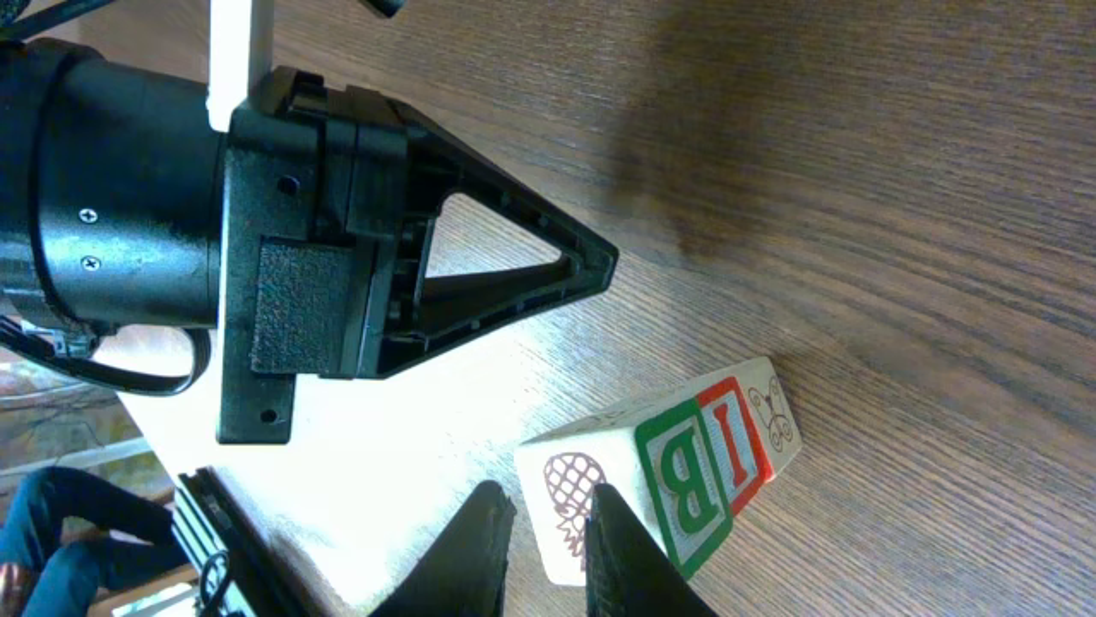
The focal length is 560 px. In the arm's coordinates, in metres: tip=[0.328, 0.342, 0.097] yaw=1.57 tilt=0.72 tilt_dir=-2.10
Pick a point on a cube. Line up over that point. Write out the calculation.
Cube: at (690, 444)
Spot straight below the gripper: (583, 486)
Error right in the picture ~ 0.012 m
Error up in the picture ~ 0.004 m
Picture right, in the arm's axes = (cos(yaw), sin(yaw)) = (cos(1.57), sin(1.57)) = (0.001, 1.000)
Picture up, in the arm's axes = (-sin(yaw), cos(yaw)) = (-1.000, 0.001)
Move = error right * picture right + error up * picture up = 0.012 * (0.001, 1.000) + 0.004 * (-1.000, 0.001) = (-0.004, 0.012) m
Target = tip + move = (0.328, 0.342) + (-0.004, 0.012) = (0.324, 0.354) m
Length of the move = sqrt((-0.004)**2 + 0.012**2) = 0.013 m
Lined up already (within 0.02 m)? 0.013 < 0.02, so yes
